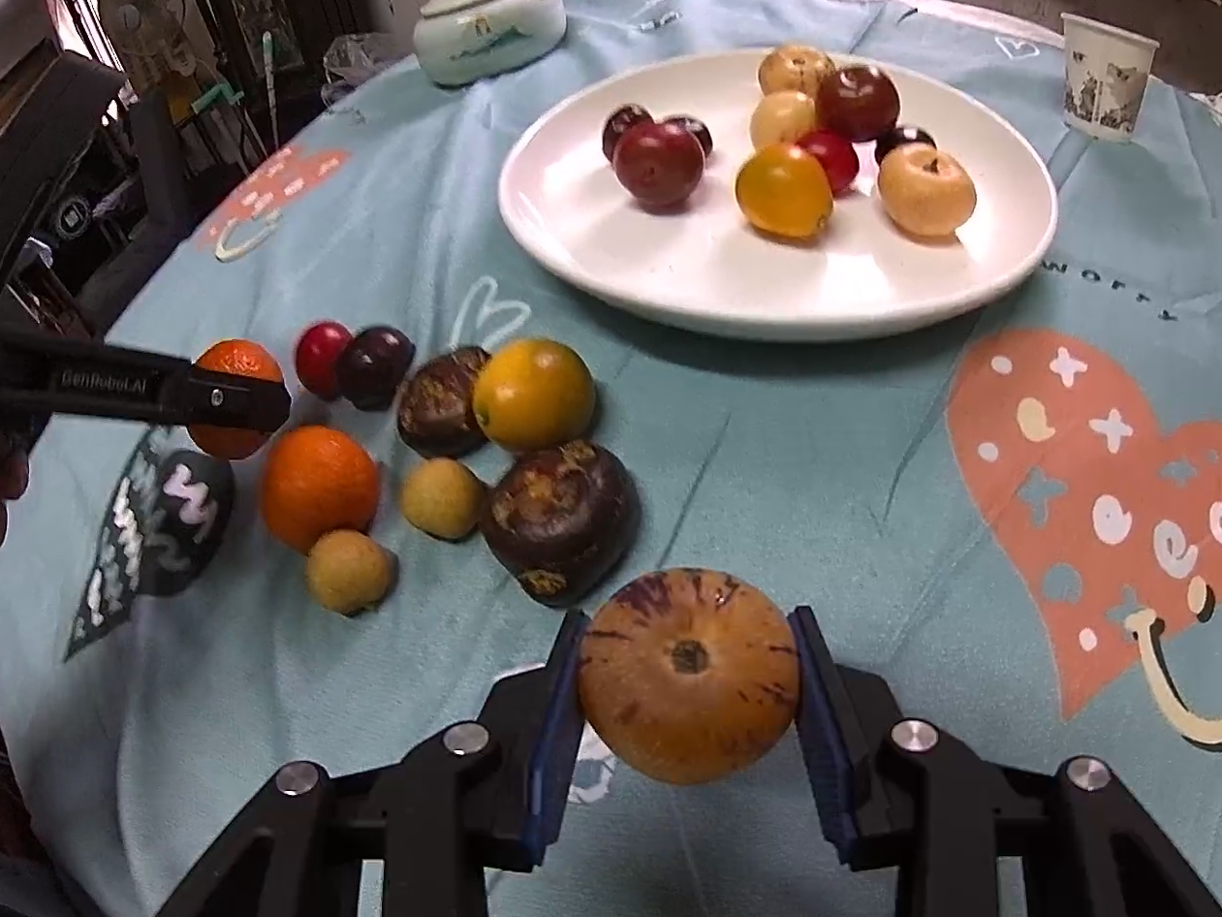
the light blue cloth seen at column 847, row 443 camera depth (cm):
18.5
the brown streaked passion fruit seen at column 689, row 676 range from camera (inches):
3.7
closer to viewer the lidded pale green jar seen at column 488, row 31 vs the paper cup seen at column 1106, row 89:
paper cup
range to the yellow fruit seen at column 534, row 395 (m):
0.175
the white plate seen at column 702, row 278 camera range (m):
0.224
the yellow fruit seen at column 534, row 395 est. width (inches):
1.6
